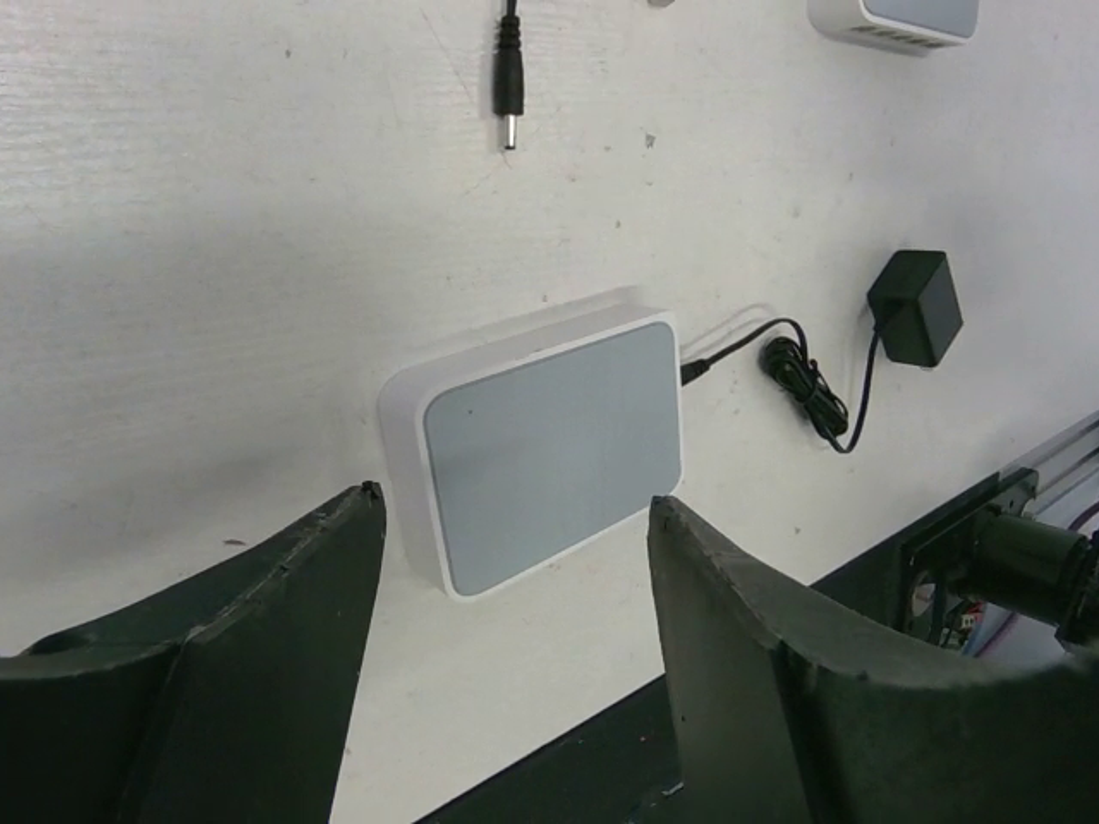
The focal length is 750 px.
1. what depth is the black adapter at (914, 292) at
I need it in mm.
350 mm
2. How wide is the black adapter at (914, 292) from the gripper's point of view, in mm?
43 mm
